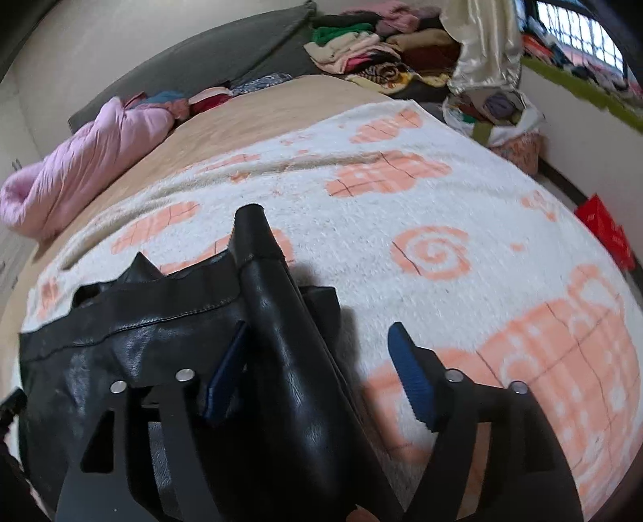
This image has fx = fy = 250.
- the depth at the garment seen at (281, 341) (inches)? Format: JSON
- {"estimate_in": 3.8}
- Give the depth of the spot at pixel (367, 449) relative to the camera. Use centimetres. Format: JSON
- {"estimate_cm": 6.8}
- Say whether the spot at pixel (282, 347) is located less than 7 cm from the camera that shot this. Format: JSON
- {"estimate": false}
